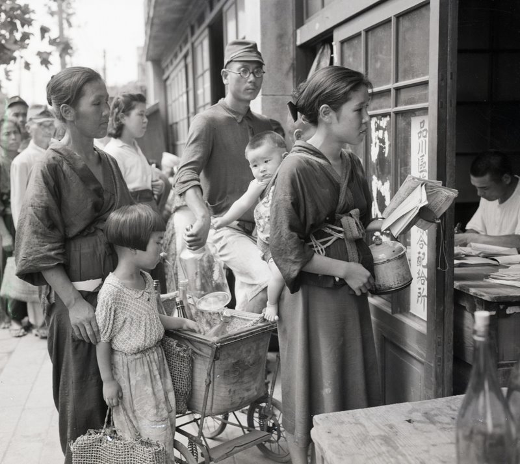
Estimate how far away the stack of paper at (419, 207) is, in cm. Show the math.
Edge pixels: (436, 180), (396, 238)
Physical size ≈ 27.9 cm
Size in the image = √((436 - 396)² + (238 - 180)²) = 70 px
Focal length ≈ 610 px
Depth = focal length × physical size / size in the image = 610 × 27.9 / 70 = 243.1 cm
